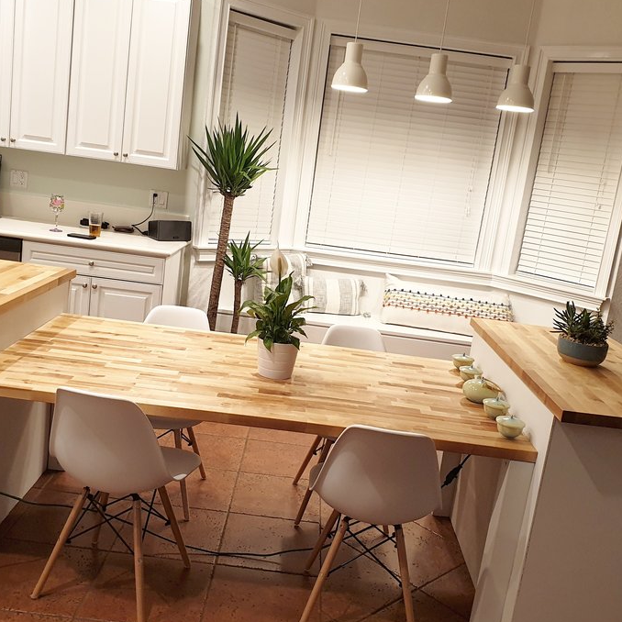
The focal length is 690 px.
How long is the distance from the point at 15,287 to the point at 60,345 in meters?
0.29

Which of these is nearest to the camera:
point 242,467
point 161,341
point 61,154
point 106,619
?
point 106,619

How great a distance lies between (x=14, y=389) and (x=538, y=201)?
4.25 metres

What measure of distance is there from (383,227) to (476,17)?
1.72 m

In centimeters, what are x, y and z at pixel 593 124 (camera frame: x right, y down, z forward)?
(206, -136, 501)

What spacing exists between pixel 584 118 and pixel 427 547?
3482 millimetres

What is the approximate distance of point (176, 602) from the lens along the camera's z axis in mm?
2513

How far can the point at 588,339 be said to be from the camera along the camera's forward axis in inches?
107

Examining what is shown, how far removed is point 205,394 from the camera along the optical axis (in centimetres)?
247

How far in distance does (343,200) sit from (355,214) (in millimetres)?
149

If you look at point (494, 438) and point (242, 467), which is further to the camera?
point (242, 467)

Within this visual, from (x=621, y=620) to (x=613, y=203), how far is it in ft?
10.9

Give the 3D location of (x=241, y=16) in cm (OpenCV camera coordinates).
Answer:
(-49, -207, 482)

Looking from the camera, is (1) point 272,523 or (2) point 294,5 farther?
(2) point 294,5

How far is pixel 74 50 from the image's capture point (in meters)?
4.54

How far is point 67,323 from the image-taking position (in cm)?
313

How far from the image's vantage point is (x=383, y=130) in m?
5.44

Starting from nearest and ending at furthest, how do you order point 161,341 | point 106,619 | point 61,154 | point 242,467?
1. point 106,619
2. point 161,341
3. point 242,467
4. point 61,154

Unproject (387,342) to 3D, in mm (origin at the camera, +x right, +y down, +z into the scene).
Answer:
(570, 235, 5123)

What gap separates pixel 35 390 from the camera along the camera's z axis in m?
2.32

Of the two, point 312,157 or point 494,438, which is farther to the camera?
point 312,157

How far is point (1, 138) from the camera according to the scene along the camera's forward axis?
4.65 metres

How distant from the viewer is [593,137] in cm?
501
